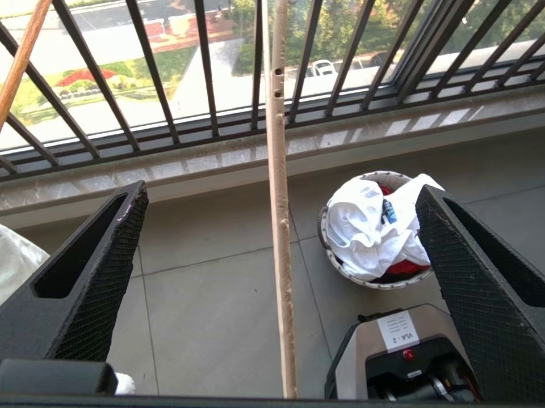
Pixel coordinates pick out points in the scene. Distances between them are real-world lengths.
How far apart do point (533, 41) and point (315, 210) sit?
0.86m

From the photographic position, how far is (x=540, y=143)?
1.63m

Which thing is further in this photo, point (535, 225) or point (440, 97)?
point (535, 225)

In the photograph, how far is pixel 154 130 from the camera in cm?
112.4

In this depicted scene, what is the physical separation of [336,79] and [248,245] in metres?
0.65

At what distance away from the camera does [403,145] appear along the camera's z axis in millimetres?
1416

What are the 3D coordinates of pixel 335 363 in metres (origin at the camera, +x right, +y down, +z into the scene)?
(0.183, 0.465, 1.081)

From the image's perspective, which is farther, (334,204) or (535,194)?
(535,194)

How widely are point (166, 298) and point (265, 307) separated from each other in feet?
1.16

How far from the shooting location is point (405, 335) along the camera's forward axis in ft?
3.55

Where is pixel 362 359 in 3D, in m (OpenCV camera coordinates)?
(0.252, 0.438, 1.049)

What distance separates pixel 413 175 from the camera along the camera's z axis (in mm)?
1521

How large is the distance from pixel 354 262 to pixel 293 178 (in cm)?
49.4

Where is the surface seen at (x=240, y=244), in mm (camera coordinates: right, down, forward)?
(-120, 150, 1372)

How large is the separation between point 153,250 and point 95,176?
1.127ft

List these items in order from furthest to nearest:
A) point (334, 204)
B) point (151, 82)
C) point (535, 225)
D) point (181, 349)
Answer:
1. point (535, 225)
2. point (181, 349)
3. point (334, 204)
4. point (151, 82)

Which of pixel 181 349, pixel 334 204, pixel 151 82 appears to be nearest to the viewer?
pixel 151 82

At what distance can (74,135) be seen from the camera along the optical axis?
3.473 feet

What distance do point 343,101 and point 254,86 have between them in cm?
36.8

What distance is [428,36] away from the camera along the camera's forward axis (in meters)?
1.05

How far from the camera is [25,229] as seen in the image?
49.19 inches

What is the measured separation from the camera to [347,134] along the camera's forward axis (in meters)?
1.27

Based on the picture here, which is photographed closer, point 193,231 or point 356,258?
point 356,258
